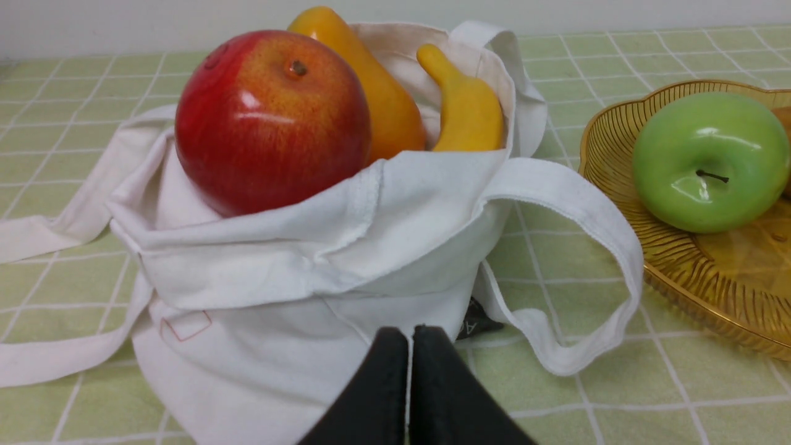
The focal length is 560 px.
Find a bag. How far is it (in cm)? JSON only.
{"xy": [296, 277], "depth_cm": 20.9}
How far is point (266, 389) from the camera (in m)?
0.218
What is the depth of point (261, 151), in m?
0.201
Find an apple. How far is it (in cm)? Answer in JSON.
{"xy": [272, 120], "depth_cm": 19.9}
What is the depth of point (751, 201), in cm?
29.6
